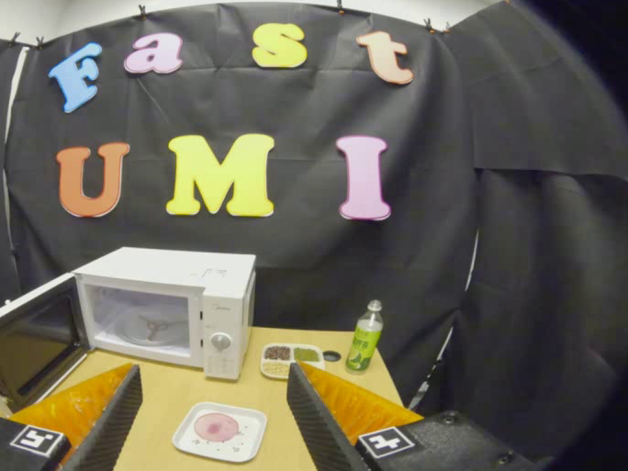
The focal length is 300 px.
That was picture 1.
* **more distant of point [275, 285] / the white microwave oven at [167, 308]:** point [275, 285]
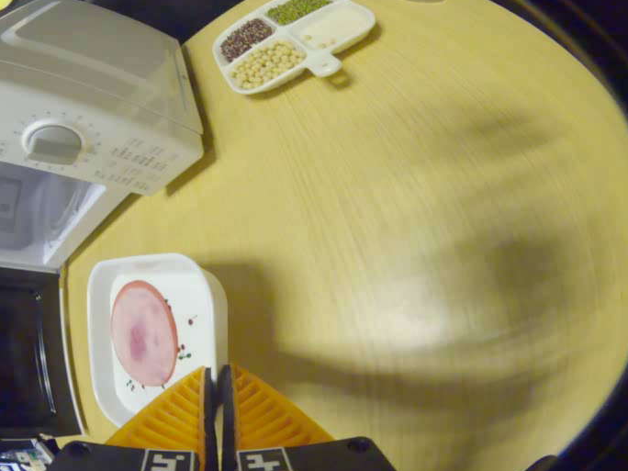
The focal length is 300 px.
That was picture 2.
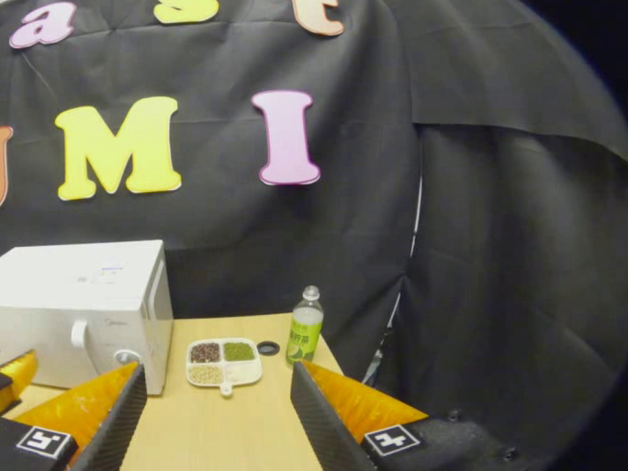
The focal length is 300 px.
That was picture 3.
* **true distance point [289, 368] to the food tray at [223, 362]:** 14.8 centimetres
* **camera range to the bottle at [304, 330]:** 54.8 centimetres
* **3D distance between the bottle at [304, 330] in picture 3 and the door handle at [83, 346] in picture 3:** 40.2 centimetres
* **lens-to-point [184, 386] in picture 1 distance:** 52.3 centimetres
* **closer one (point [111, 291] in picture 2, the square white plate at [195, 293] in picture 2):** the square white plate at [195, 293] in picture 2
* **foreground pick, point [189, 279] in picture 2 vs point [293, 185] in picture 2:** point [189, 279] in picture 2
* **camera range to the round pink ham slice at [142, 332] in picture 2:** 17.9 centimetres
